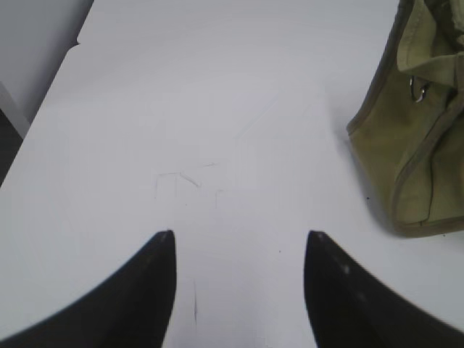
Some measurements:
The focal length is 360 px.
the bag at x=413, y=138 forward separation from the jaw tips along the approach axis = 21.2 centimetres
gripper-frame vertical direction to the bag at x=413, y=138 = Down
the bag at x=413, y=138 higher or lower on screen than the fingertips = Higher
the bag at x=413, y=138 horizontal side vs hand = Right
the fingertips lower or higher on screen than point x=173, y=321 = Higher
